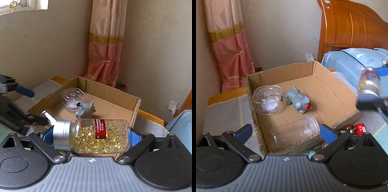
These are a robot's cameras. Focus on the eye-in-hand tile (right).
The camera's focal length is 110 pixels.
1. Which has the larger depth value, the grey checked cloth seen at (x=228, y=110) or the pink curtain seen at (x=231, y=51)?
The pink curtain.
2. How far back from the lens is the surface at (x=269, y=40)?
0.883 m.
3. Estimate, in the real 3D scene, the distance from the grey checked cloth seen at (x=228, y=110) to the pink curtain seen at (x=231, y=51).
0.434 m.
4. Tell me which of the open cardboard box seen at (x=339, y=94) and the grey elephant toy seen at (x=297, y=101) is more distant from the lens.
The open cardboard box.
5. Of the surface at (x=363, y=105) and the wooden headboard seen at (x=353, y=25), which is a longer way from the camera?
The wooden headboard seen at (x=353, y=25).
